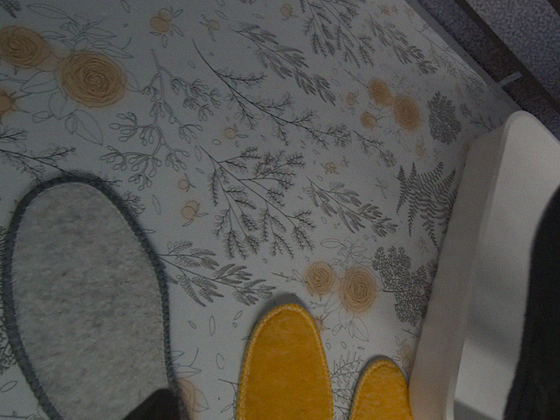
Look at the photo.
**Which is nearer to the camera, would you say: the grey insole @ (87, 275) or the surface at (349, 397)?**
The grey insole @ (87, 275).

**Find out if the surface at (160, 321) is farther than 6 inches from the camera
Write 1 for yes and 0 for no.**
1

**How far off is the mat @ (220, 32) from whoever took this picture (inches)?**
About 13 inches.

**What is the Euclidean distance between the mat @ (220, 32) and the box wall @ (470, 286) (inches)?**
About 12 inches.

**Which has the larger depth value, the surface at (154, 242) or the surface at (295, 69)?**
The surface at (295, 69).

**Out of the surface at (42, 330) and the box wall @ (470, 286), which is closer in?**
The surface at (42, 330).

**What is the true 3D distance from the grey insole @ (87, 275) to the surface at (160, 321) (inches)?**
About 2 inches.

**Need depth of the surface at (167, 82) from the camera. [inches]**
About 12 inches.

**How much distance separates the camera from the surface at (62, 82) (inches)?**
About 11 inches.

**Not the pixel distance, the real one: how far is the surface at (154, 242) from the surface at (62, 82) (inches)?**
About 5 inches.

